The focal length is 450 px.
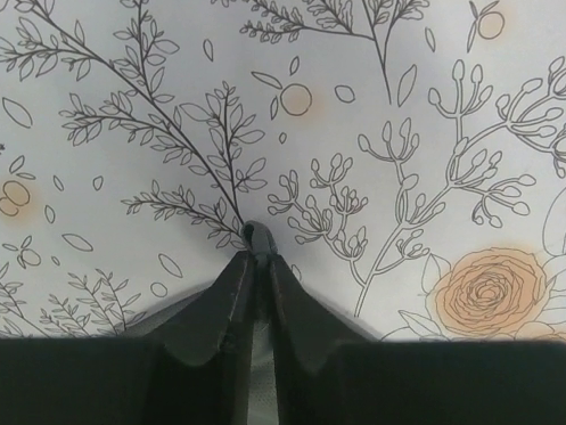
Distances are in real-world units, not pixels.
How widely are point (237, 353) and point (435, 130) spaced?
84 millimetres

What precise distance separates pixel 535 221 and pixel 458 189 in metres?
0.029

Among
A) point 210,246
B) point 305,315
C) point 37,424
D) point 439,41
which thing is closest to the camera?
point 37,424

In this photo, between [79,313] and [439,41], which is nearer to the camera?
[439,41]

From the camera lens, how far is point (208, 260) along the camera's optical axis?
15.1 centimetres

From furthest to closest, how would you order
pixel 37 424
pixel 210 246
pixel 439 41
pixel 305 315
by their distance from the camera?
1. pixel 210 246
2. pixel 439 41
3. pixel 305 315
4. pixel 37 424

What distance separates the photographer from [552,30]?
0.393 ft

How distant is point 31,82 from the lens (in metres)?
0.124

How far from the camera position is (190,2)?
0.378 feet

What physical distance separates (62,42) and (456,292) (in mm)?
147

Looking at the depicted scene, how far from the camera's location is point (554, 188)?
0.140 metres

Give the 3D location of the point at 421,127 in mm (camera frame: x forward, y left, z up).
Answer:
(131, -40, 25)

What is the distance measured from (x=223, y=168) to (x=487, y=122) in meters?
0.078

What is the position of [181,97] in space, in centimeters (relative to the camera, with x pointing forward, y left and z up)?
(12.6, 2.9, 3.3)

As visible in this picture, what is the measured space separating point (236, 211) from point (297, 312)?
5.7 cm

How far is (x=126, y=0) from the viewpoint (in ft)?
0.376

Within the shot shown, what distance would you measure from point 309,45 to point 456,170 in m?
0.058

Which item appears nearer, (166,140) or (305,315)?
(305,315)

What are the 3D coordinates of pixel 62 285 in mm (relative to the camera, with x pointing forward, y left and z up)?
(155, 79, -26)

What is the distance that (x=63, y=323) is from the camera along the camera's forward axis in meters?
0.162

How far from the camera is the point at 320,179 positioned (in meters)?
0.138

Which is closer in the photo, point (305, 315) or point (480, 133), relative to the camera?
point (305, 315)

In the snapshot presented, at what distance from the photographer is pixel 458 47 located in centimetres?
12.1
